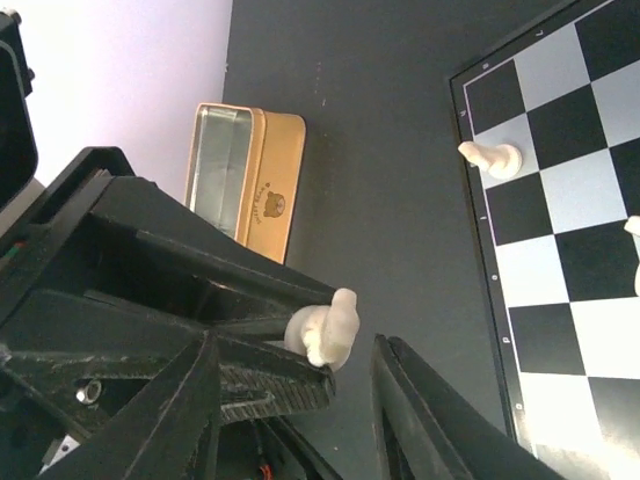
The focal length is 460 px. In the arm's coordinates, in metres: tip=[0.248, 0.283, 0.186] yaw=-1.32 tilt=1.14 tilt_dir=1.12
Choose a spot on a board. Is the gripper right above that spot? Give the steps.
Board: at (567, 92)
Going straight down, the gripper lands at: (342, 356)
Gap right in the picture ≈ -0.022 m (measured parallel to the ground, though from here the point appears right of the landing spot)
Gap up in the picture ≈ 0.104 m
Picture right, in the arm's axes = (cos(yaw), sin(yaw)) = (cos(-1.32), sin(-1.32)) = (0.248, -0.969)
Picture up, in the arm's axes = (-sin(yaw), cos(yaw)) = (0.969, 0.248)
Move = gap right · picture right + gap up · picture up = -0.022 · (0.248, -0.969) + 0.104 · (0.969, 0.248) = (0.095, 0.047) m
Goal = tip + move = (0.248, 0.283) + (0.095, 0.047) = (0.343, 0.330) m
Distance to move = √(0.095² + 0.047²) = 0.106 m
Lined up (within 0.02 m)? 0.106 ≥ 0.02, so no
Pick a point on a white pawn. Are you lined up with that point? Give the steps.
White pawn: at (500, 161)
Going straight down, the gripper lands at: (342, 356)
Gap right in the picture ≈ -0.052 m (measured parallel to the ground, though from here the point appears right of the landing spot)
Gap up in the picture ≈ 0.075 m
Picture right, in the arm's axes = (cos(yaw), sin(yaw)) = (cos(-1.32), sin(-1.32)) = (0.248, -0.969)
Picture up, in the arm's axes = (-sin(yaw), cos(yaw)) = (0.969, 0.248)
Move = gap right · picture right + gap up · picture up = -0.052 · (0.248, -0.969) + 0.075 · (0.969, 0.248) = (0.060, 0.069) m
Goal = tip + move = (0.248, 0.283) + (0.060, 0.069) = (0.308, 0.352) m
Distance to move = √(0.060² + 0.069²) = 0.091 m
Lined up (within 0.02 m)? 0.091 ≥ 0.02, so no
